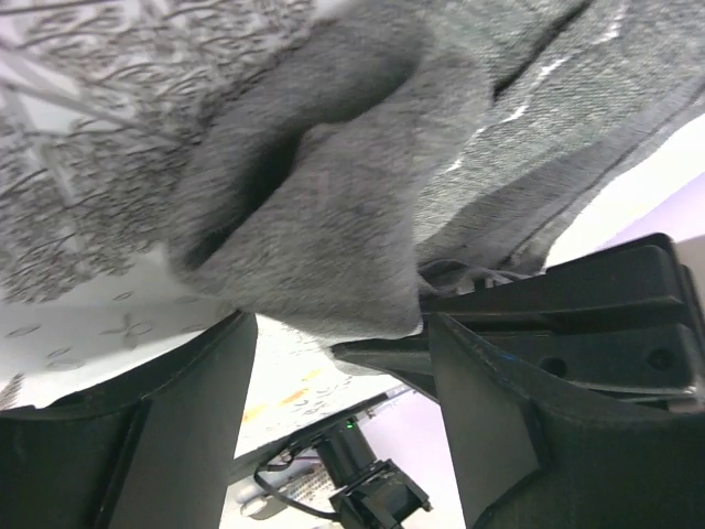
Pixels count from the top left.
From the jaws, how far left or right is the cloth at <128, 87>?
31 millimetres left, more or less.

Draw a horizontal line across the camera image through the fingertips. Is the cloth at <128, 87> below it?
No.

